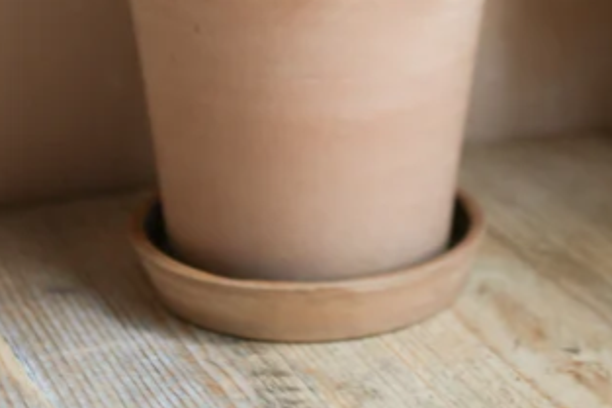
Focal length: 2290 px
In this photo, of the spot at (448, 14) and the spot at (577, 176), the one closer to the camera is the spot at (448, 14).
The direct distance between the terracotta saucer at pixel (309, 297) and the terracotta plant pot at pixel (307, 57) works out to 9 cm.
The distance between the lens and the terracotta saucer at pixel (309, 297) is 87 cm.
The spot at (577, 176) and the spot at (294, 336) are 22 cm apart.
The segment joining the spot at (591, 344) and the spot at (448, 14) has a length of 14 cm.
